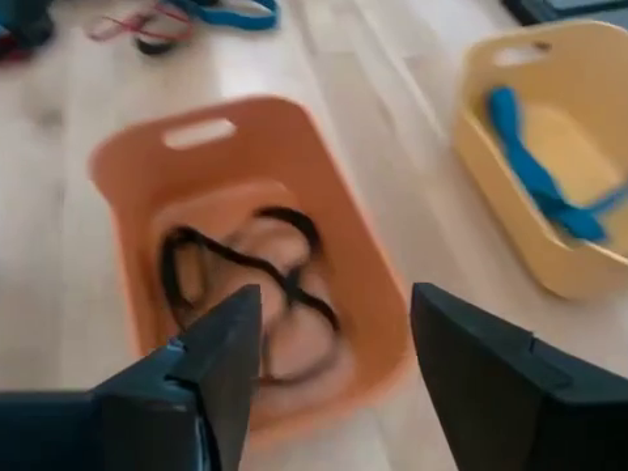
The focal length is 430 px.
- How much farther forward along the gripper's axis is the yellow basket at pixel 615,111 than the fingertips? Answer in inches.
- Roughly 10.2 inches.
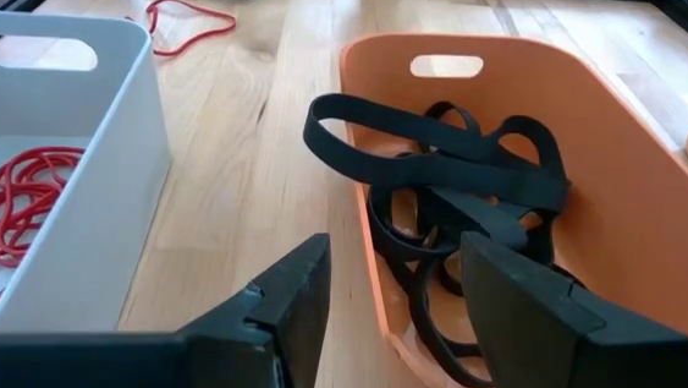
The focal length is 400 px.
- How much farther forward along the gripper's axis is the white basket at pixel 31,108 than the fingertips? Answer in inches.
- Roughly 5.8 inches.
